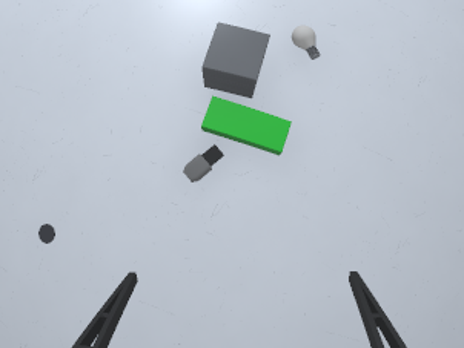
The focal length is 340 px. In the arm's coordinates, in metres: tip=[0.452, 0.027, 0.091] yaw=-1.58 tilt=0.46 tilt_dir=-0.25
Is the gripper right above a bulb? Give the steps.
Bulb: at (306, 40)
Where the gripper would land: (231, 242)
Offset right in the picture ≈ 0.076 m
Offset up in the picture ≈ 0.210 m
Picture right, in the arm's axes = (cos(yaw), sin(yaw)) = (cos(-1.58), sin(-1.58)) = (-0.009, -1.000)
Picture up, in the arm's axes = (-sin(yaw), cos(yaw)) = (1.000, -0.009)
Move = offset right × picture right + offset up × picture up = 0.076 × (-0.009, -1.000) + 0.210 × (1.000, -0.009) = (0.209, -0.078) m
New position = tip + move = (0.452, 0.027) + (0.209, -0.078) = (0.661, -0.051) m
Length of the move = √(0.209² + (-0.078)²) = 0.223 m
Lined up (within 0.02 m)? 0.223 ≥ 0.02, so no
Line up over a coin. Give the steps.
Coin: at (46, 233)
Where the gripper would land: (231, 242)
Offset right in the picture ≈ -0.199 m
Offset up in the picture ≈ 0.010 m
Picture right, in the arm's axes = (cos(yaw), sin(yaw)) = (cos(-1.58), sin(-1.58)) = (-0.009, -1.000)
Picture up, in the arm's axes = (-sin(yaw), cos(yaw)) = (1.000, -0.009)
Move = offset right × picture right + offset up × picture up = -0.199 × (-0.009, -1.000) + 0.010 × (1.000, -0.009) = (0.012, 0.199) m
New position = tip + move = (0.452, 0.027) + (0.012, 0.199) = (0.464, 0.226) m
Length of the move = √(0.012² + 0.199²) = 0.199 m
Lined up before the move (within 0.02 m)? 0.199 ≥ 0.02, so no
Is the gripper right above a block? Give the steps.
Block: at (246, 124)
Where the gripper would land: (231, 242)
Offset right in the picture ≈ 0.015 m
Offset up in the picture ≈ 0.114 m
Picture right, in the arm's axes = (cos(yaw), sin(yaw)) = (cos(-1.58), sin(-1.58)) = (-0.009, -1.000)
Picture up, in the arm's axes = (-sin(yaw), cos(yaw)) = (1.000, -0.009)
Move = offset right × picture right + offset up × picture up = 0.015 × (-0.009, -1.000) + 0.114 × (1.000, -0.009) = (0.114, -0.016) m
New position = tip + move = (0.452, 0.027) + (0.114, -0.016) = (0.566, 0.011) m
Length of the move = √(0.114² + (-0.016)²) = 0.115 m
Lined up (within 0.02 m)? 0.115 ≥ 0.02, so no
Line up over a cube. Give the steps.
Cube: at (234, 60)
Where the gripper would land: (231, 242)
Offset right in the picture ≈ 0.001 m
Offset up in the picture ≈ 0.167 m
Picture right, in the arm's axes = (cos(yaw), sin(yaw)) = (cos(-1.58), sin(-1.58)) = (-0.009, -1.000)
Picture up, in the arm's axes = (-sin(yaw), cos(yaw)) = (1.000, -0.009)
Move = offset right × picture right + offset up × picture up = 0.001 × (-0.009, -1.000) + 0.167 × (1.000, -0.009) = (0.167, -0.003) m
New position = tip + move = (0.452, 0.027) + (0.167, -0.003) = (0.619, 0.024) m
Length of the move = √(0.167² + (-0.003)²) = 0.167 m
Lined up before the move (within 0.02 m)? 0.167 ≥ 0.02, so no
